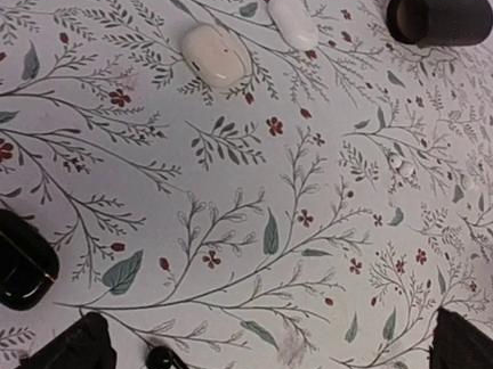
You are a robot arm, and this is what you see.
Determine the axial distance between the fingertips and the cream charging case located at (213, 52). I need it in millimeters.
Something like 226 mm.
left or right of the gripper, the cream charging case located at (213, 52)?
It's left for the cream charging case located at (213, 52).
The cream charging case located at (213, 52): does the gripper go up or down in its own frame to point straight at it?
For pointing at the cream charging case located at (213, 52), the required vertical shift in the tool frame is up.
